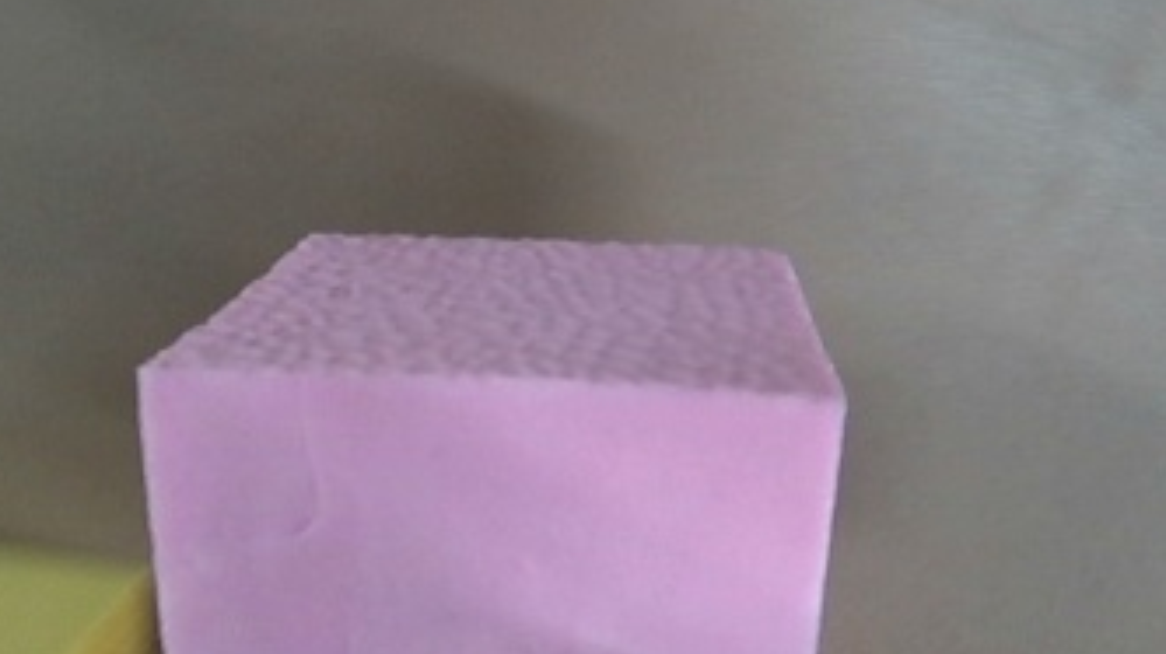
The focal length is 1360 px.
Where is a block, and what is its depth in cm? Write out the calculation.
Position in the image: (495, 494)
Edges: (164, 623), (815, 647)
Span in the image = sqrt((815 - 164)^2 + (647 - 623)^2) = 651 px
Real span: about 5.7 cm
Distance from the camera = focal length * real span / span in the image = 1360 * 5.7 / 651 = 11.9 cm
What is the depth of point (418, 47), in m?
0.237
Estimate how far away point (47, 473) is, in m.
0.258
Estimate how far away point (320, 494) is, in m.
0.114
